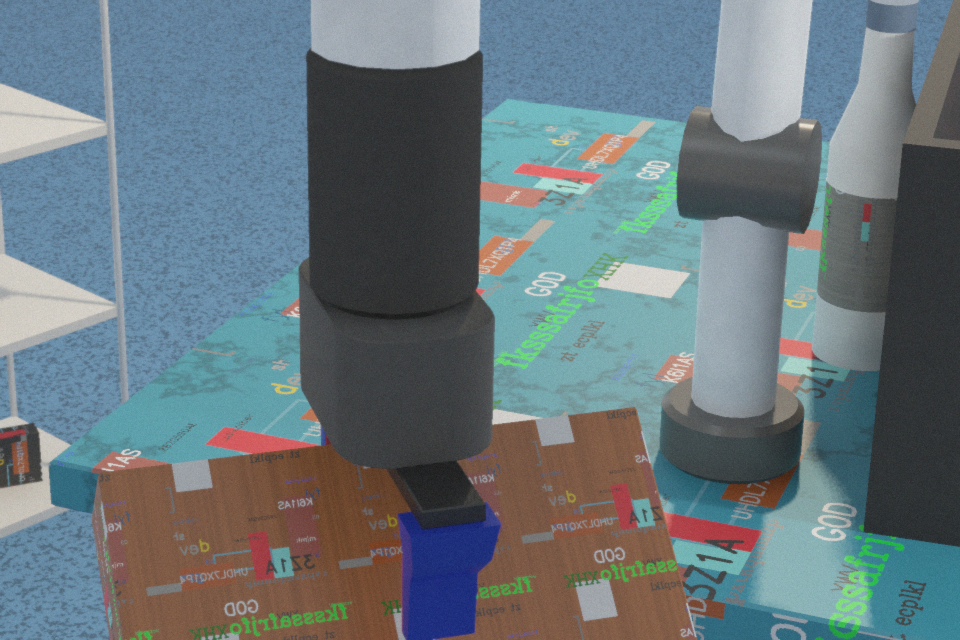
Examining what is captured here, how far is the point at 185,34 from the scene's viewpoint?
15.512 feet

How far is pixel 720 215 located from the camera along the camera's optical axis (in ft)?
3.761

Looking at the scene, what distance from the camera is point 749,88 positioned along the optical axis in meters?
1.121

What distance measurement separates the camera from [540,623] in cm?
65.0

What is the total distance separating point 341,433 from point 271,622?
66 millimetres

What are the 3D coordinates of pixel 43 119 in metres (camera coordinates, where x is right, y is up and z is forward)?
(-0.531, 0.244, 2.586)

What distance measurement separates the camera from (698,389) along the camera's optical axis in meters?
1.197

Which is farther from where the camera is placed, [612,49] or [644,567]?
[612,49]

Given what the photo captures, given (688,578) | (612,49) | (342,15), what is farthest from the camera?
(612,49)

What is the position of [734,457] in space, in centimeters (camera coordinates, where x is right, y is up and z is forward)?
(14.1, -7.6, 118.0)

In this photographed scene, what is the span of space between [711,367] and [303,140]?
2.946 m

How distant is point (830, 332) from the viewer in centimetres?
133.5

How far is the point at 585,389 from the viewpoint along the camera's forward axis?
130.2cm

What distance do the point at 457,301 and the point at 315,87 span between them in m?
0.074

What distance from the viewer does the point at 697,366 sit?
1.195 metres

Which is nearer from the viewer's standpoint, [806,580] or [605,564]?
[605,564]

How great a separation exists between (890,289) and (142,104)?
130.63 inches

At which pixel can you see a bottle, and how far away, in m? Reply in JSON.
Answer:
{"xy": [865, 193], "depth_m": 1.289}
